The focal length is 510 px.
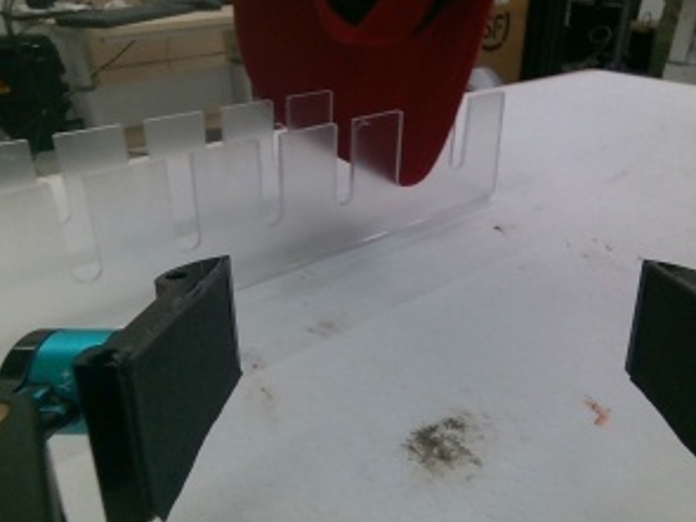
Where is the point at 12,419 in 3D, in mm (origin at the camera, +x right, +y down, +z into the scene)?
(-40, 19, 63)

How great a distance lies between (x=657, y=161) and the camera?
37.5cm

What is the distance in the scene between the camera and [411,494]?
14.7 centimetres

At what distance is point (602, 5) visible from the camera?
3.23m

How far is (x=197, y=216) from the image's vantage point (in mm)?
214

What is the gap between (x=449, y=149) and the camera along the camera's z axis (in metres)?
0.29

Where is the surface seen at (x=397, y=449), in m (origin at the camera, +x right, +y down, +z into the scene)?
(0.016, 0.060, 0.161)

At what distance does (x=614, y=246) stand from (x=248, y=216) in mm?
190

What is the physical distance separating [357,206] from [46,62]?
2576 millimetres

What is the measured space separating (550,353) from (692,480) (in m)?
0.06

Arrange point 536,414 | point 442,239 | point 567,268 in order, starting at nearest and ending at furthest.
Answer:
point 536,414
point 567,268
point 442,239

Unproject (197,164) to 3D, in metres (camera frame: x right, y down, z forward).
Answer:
(-0.059, -0.038, 0.207)

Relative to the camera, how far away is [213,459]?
0.16 metres

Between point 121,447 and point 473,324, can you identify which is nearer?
point 121,447

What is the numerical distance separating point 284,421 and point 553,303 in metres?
0.13

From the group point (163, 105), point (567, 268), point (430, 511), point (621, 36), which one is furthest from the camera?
point (621, 36)

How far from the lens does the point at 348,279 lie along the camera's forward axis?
248 millimetres

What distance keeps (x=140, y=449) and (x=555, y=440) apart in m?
0.14

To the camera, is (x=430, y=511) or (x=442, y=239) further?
(x=442, y=239)

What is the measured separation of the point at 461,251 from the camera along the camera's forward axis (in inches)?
10.53

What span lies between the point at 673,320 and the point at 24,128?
2872 millimetres

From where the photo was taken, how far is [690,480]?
145 mm

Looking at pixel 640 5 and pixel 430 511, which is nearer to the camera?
pixel 430 511
